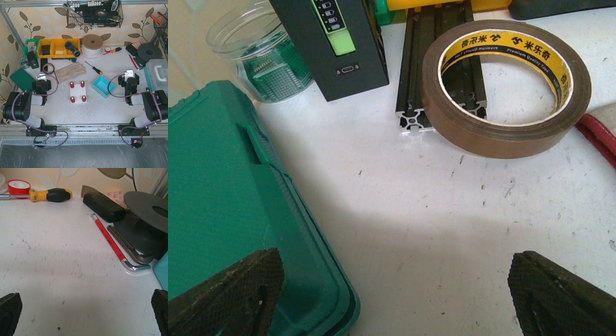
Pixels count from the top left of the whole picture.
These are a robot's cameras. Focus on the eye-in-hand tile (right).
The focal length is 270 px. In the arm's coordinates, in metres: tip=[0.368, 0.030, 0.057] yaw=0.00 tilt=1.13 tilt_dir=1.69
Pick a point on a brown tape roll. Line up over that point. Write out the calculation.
Brown tape roll: pixel (507, 84)
Where the gripper would land: (422, 300)
Gap right in the picture: about 0.073 m
Gap up in the picture: about 0.144 m
Picture right, in the arm's axes = (cos(yaw), sin(yaw)) = (cos(0.00), sin(0.00)) = (1.000, 0.000)
Picture up, in the arm's axes = (-sin(yaw), cos(yaw)) = (0.000, 1.000)
Move = gap right * picture right + gap up * picture up = 0.073 * (1.000, 0.000) + 0.144 * (0.000, 1.000) = (0.073, 0.144) m
New position = tip + move = (0.368, 0.030) + (0.073, 0.144) = (0.441, 0.174) m
Distance to move = sqrt(0.073^2 + 0.144^2) = 0.161 m
Lined up before moving (within 0.02 m)? 0.161 >= 0.02, so no
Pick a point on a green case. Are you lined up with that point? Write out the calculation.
Green case: pixel (224, 210)
Where the gripper would land: (422, 300)
Gap right in the picture: about -0.091 m
Gap up in the picture: about 0.036 m
Picture right, in the arm's axes = (cos(yaw), sin(yaw)) = (cos(0.00), sin(0.00)) = (1.000, 0.000)
Picture up, in the arm's axes = (-sin(yaw), cos(yaw)) = (0.000, 1.000)
Move = gap right * picture right + gap up * picture up = -0.091 * (1.000, 0.000) + 0.036 * (0.000, 1.000) = (-0.091, 0.036) m
New position = tip + move = (0.368, 0.030) + (-0.091, 0.036) = (0.277, 0.066) m
Distance to move = sqrt((-0.091)^2 + 0.036^2) = 0.098 m
Lined up (within 0.02 m)? 0.098 >= 0.02, so no
